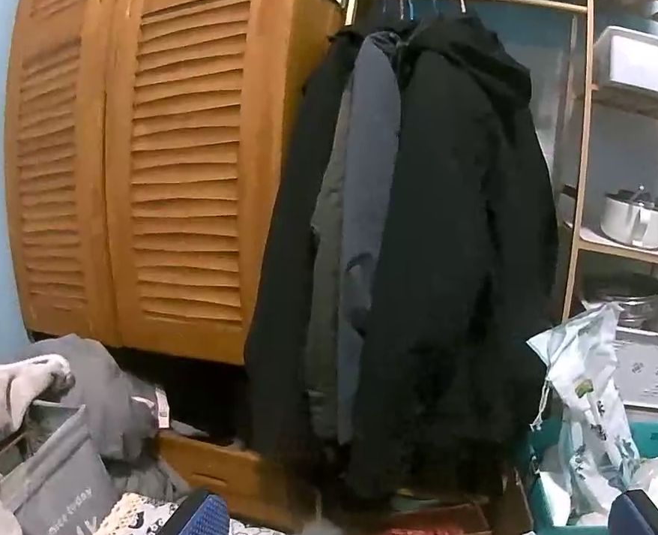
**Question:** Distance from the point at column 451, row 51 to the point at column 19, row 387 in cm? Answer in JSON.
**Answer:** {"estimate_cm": 83.9}

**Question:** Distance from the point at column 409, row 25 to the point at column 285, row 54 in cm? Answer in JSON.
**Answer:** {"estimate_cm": 20.8}

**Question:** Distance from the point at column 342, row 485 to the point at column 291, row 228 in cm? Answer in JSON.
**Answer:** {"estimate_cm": 57.7}

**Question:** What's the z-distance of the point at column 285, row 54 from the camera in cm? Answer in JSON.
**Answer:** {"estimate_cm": 67.6}

